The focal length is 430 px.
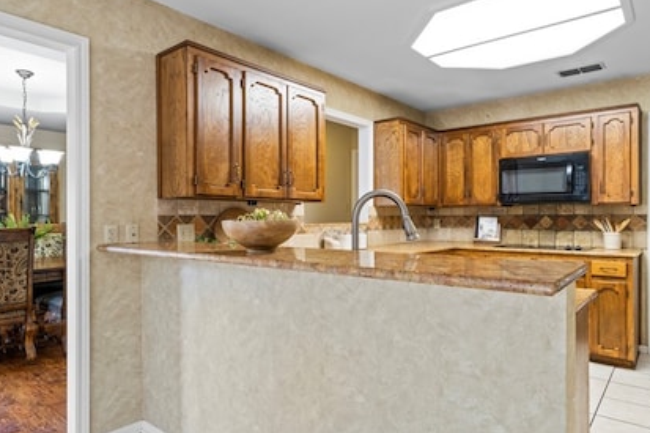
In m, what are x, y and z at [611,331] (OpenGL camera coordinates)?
(2.35, -0.94, -3.47)

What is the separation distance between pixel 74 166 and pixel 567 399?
2317 mm

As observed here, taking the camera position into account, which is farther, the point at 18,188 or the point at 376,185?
the point at 18,188

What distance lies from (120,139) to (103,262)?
668mm

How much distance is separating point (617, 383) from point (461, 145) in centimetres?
258

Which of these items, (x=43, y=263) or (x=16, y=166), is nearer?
(x=43, y=263)

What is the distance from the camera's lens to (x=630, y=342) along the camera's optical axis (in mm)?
3394

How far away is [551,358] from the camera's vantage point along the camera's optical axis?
3.63 ft

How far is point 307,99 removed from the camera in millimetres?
3126

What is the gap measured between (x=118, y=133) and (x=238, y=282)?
1147mm

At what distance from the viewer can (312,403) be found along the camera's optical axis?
1.63m

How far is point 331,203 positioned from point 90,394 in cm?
311

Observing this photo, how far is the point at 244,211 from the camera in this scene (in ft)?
9.99

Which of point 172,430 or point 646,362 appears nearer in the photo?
point 172,430

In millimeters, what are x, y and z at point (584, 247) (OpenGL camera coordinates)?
(2522, -308, -4119)

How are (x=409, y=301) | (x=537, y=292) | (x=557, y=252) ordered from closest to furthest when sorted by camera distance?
(x=537, y=292) → (x=409, y=301) → (x=557, y=252)

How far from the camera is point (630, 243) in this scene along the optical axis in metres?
3.96

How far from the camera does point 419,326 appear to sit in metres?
1.35

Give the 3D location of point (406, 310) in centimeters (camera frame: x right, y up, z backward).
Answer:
(26, -30, -137)

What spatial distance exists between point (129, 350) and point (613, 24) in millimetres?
3587

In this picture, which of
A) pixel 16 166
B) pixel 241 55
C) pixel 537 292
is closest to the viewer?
pixel 537 292

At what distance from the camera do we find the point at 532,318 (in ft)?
3.74

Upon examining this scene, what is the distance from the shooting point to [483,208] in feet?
15.8
